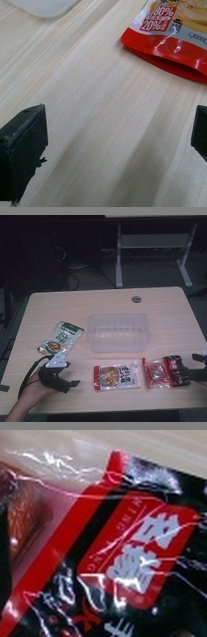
Along the viewing direction, how far away is the spot at pixel (93, 466) in millimeters?

Roughly 196 millimetres from the viewpoint.

Find the depth of the spot at pixel (24, 442). (in millimeters)

It's 211 millimetres away.

How far into the scene is the spot at pixel (196, 525), counting from the camera in millimeters?

Approximately 160 millimetres.

depth from camera for the spot at pixel (38, 446)
(in millimeters)

Somewhere near 208 millimetres.

distance from camera to the spot at pixel (154, 498) in millimeters?

Close to 167 millimetres.

I want to know how far the spot at pixel (196, 525) is from the spot at pixel (99, 566). (in millimeters)

Roughly 39 millimetres in a straight line.

Say the depth of the spot at pixel (93, 551). (in millimeters)

It's about 160 millimetres away.

how far away is the spot at pixel (99, 566) from the camera in this shot
(in millimeters)

Looks like 156 millimetres.

